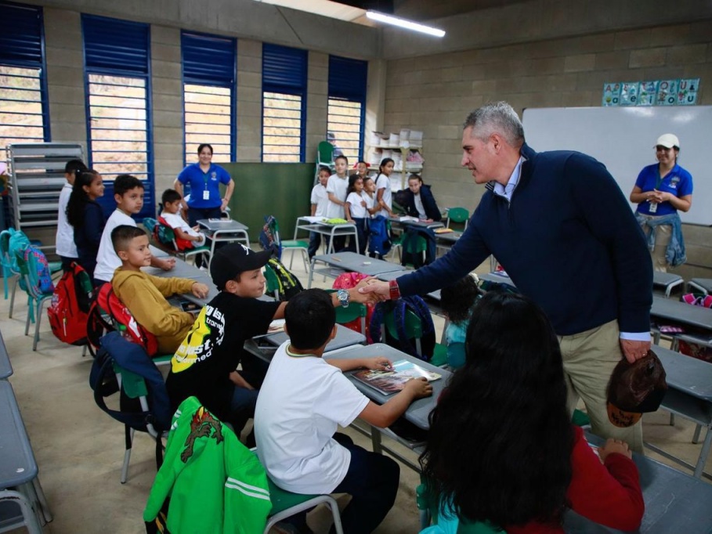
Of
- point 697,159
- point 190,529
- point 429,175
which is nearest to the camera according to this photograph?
point 190,529

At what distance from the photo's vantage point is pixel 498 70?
7.72 m

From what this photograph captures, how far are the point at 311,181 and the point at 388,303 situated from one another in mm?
6439

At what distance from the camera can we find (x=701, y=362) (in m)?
2.19

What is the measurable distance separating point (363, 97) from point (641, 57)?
4.74 meters

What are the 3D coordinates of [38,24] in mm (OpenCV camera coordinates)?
(-3813, -2915, 6517)

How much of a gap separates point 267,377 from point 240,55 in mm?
7435

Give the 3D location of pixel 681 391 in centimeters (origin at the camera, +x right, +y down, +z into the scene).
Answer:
(123, 47, 202)

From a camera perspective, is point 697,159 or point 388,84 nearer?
point 697,159

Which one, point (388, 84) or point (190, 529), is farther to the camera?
point (388, 84)

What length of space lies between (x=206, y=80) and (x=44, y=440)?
6259 mm

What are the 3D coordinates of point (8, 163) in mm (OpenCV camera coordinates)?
(-4067, -1214, 6344)

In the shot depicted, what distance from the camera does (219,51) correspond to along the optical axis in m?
7.91

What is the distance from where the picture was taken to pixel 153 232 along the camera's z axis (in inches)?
214

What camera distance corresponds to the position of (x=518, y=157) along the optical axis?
1750 mm

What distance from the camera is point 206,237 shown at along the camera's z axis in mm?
5602

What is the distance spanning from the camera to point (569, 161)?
1632 mm

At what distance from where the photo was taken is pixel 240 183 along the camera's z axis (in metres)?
8.18

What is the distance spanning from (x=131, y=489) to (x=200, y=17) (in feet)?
22.2

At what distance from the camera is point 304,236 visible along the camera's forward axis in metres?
9.24

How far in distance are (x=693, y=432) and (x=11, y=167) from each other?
6.84m

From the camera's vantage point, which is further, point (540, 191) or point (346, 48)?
point (346, 48)

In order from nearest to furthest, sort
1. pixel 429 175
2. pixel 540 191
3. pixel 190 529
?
pixel 190 529
pixel 540 191
pixel 429 175
